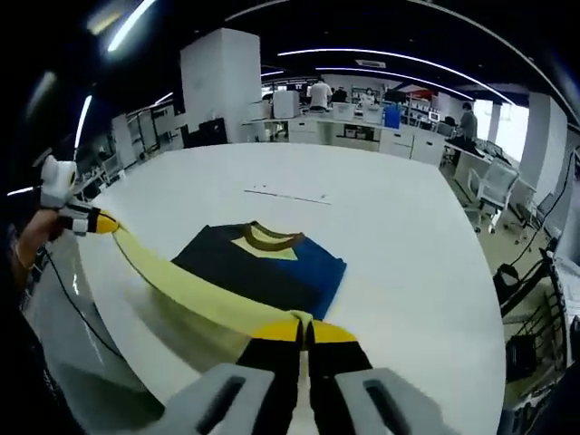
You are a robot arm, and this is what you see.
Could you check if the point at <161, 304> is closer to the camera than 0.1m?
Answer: No
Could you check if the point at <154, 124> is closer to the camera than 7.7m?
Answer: Yes
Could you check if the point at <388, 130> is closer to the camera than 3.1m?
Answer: Yes
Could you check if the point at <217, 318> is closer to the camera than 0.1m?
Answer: No
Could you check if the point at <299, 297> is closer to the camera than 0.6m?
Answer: Yes
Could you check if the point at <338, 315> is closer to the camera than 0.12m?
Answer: No
